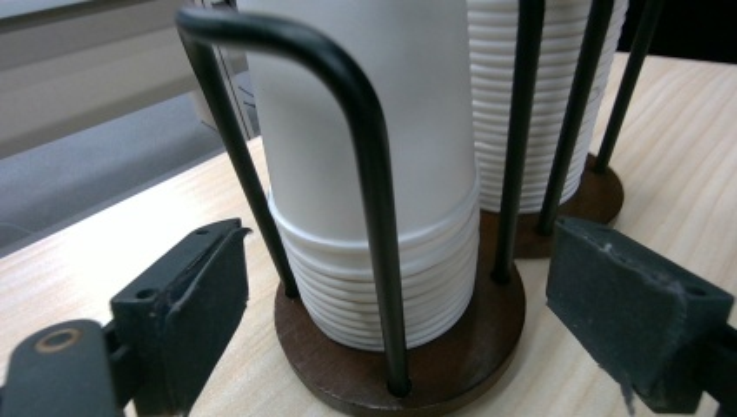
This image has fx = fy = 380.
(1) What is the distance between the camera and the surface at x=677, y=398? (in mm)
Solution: 65 mm
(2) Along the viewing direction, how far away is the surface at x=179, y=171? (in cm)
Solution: 157.7 cm
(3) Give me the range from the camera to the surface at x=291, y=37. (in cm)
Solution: 6.0 cm
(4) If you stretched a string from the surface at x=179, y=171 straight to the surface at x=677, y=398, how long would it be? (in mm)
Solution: 1743 mm
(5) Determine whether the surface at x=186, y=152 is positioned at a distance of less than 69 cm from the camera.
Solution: No
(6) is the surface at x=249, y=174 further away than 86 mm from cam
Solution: Yes
